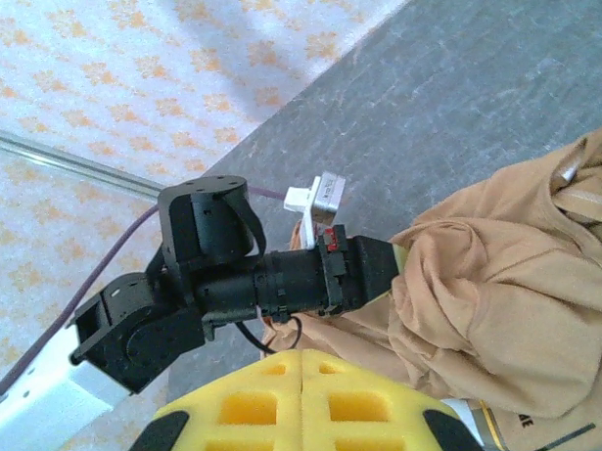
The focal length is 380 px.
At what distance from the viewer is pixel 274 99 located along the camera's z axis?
2.272 feet

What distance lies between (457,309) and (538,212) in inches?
3.77

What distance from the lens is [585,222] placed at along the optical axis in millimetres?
269

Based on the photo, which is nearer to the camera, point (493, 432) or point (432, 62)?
point (493, 432)

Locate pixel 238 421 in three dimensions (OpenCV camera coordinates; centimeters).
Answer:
(-1.2, 3.7, 7.2)

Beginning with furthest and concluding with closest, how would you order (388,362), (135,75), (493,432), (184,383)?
(184,383)
(135,75)
(388,362)
(493,432)

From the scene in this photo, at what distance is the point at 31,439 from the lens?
261 millimetres

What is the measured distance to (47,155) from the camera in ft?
2.675

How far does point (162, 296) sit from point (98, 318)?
0.056m

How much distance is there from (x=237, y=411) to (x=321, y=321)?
376 mm

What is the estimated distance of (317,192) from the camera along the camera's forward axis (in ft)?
1.158

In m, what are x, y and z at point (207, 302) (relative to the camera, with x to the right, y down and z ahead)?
(-0.072, 0.059, 0.293)

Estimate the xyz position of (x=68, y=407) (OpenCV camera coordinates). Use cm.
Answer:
(-16.0, 12.5, 26.2)

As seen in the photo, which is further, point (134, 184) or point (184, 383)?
point (134, 184)

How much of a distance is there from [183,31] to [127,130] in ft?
0.936

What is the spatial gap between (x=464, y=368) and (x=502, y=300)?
2.63 inches

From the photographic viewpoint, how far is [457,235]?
1.052 feet

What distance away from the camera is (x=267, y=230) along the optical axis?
2.084 feet

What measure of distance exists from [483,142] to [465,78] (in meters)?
0.085

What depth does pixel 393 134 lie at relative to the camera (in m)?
0.472

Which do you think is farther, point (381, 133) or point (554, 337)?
point (381, 133)

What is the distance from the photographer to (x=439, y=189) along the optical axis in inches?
15.71

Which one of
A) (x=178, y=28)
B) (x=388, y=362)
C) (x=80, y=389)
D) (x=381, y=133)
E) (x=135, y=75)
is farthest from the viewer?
(x=135, y=75)
